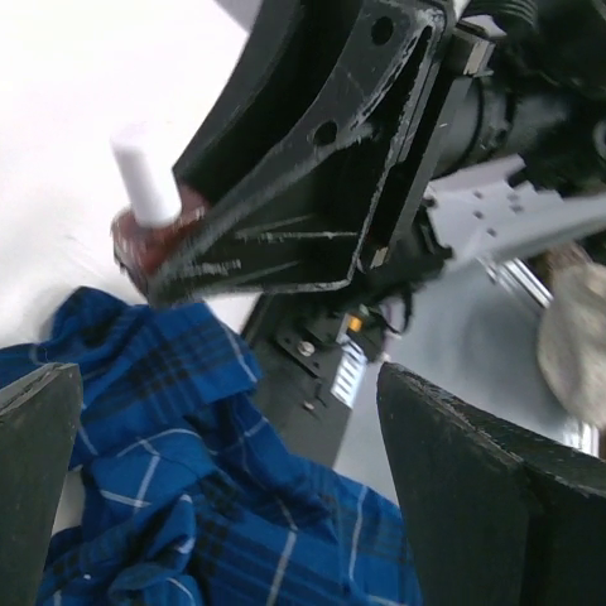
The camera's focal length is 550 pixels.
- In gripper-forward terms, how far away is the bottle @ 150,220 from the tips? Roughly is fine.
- 2 in.
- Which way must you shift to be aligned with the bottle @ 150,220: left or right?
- Left.
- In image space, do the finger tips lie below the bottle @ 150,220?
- Yes.
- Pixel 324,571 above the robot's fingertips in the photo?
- No.
